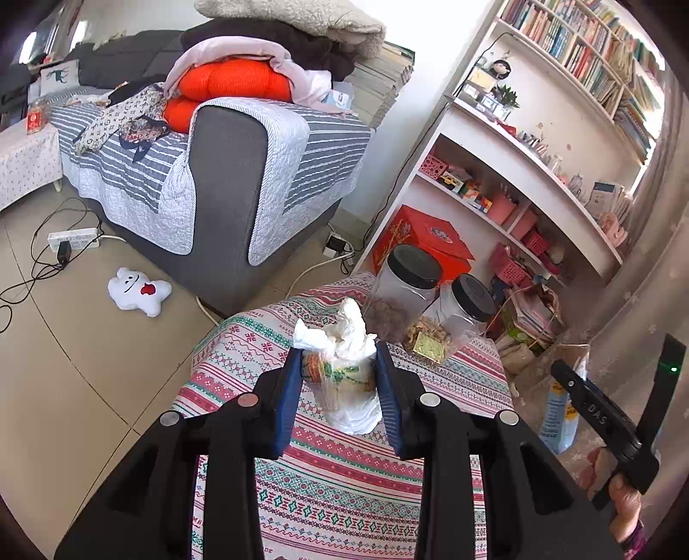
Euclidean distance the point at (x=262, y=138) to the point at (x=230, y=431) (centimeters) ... 39.8
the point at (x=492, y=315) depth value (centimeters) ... 38.9
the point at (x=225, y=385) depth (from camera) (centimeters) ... 29.9
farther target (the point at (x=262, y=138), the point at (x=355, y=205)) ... point at (x=355, y=205)
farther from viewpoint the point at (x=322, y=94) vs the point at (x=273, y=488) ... point at (x=322, y=94)
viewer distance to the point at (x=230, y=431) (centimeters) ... 6.1
